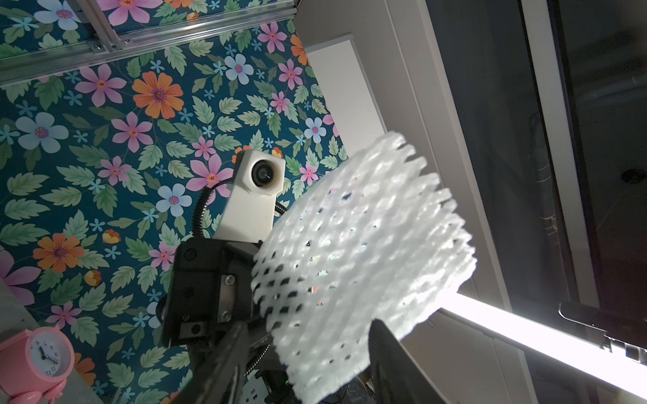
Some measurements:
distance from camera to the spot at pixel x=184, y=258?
15.2 centimetres
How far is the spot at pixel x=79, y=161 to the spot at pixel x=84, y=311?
34.7 centimetres
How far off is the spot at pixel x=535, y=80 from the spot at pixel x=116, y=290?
185.2 centimetres
